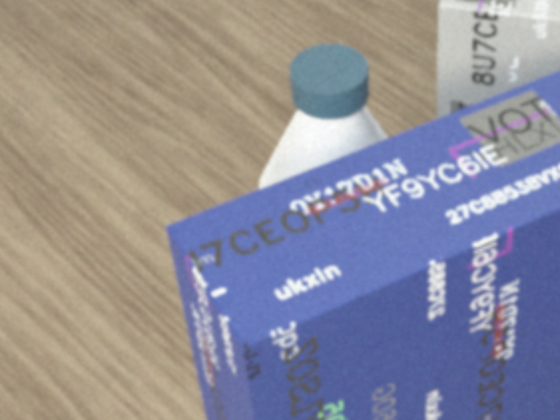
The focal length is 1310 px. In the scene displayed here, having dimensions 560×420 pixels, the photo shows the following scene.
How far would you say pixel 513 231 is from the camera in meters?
0.44

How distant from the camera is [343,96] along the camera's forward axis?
0.49 m

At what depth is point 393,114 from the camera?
2.598 feet

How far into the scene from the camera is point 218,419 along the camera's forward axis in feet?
1.68

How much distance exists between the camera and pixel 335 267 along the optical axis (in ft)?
1.43

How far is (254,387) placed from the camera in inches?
17.05
